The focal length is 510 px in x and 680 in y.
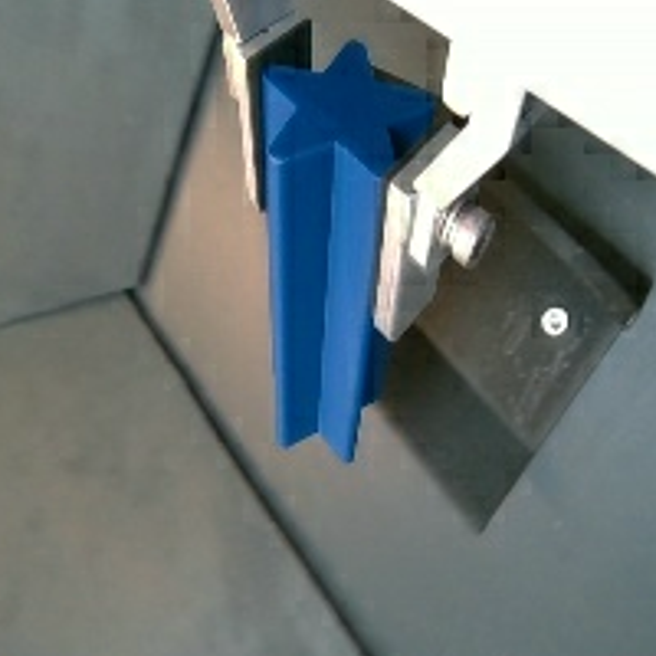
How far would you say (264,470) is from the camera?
359 mm

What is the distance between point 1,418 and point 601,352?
1.346 ft

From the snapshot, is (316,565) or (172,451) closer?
(316,565)

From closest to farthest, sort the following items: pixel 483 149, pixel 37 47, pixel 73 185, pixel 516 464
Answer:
pixel 483 149 → pixel 516 464 → pixel 37 47 → pixel 73 185

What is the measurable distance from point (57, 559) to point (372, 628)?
0.22 metres

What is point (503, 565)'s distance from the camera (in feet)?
0.88

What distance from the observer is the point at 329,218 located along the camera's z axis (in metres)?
0.13

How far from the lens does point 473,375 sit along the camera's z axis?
26.0cm

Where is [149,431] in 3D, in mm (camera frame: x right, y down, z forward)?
(-133, 58, 375)

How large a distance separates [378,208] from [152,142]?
0.949 ft

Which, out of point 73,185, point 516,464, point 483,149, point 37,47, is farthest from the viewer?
point 73,185

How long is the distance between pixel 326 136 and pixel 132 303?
0.34 m

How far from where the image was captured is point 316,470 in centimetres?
33.2

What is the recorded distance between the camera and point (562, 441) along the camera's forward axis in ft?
0.81

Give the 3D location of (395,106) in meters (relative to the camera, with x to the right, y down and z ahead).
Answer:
(0.017, -0.041, 0.128)

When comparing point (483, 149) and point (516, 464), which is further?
point (516, 464)

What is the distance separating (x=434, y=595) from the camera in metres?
0.29

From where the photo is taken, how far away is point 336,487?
32.4 centimetres

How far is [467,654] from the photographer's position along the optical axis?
0.935ft

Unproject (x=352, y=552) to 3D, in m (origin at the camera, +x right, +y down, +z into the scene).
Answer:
(0.015, 0.107, 0.323)

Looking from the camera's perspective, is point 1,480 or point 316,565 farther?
point 1,480

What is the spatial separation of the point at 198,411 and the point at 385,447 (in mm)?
152

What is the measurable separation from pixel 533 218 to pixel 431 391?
0.300ft
